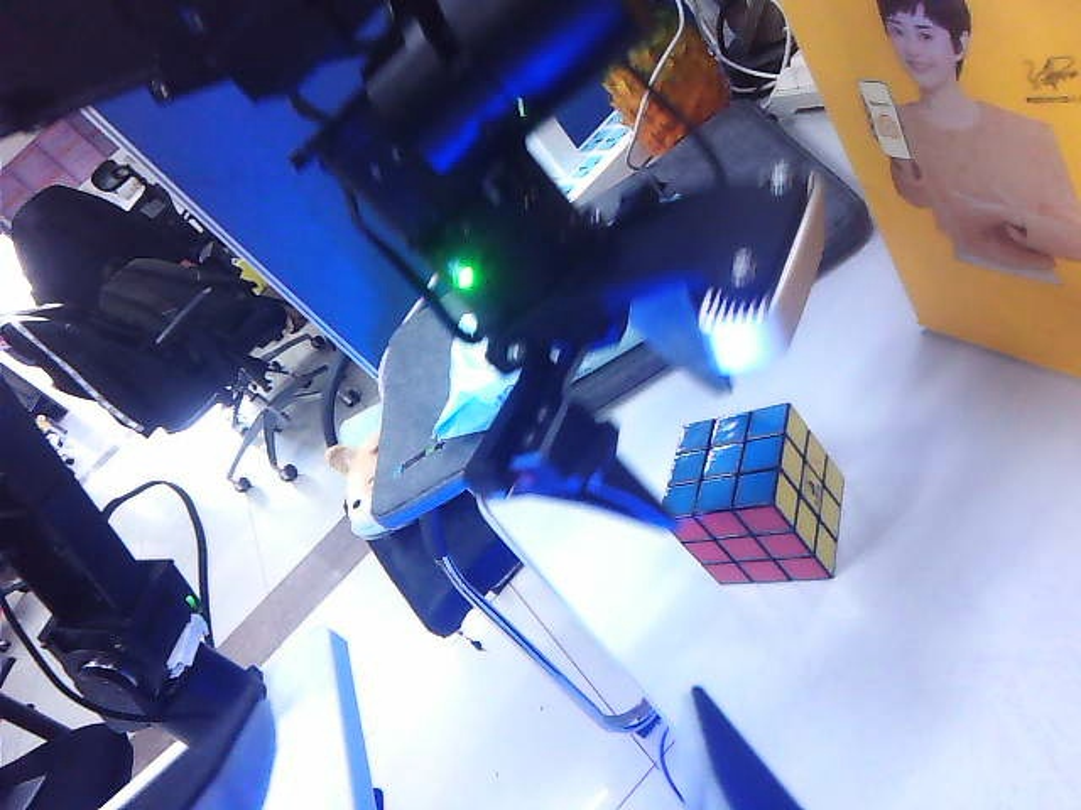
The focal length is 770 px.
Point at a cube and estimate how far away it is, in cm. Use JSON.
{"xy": [755, 488], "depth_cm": 32.4}
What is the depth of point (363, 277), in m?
0.812
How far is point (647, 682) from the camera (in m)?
0.365
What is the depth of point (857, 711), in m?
0.296
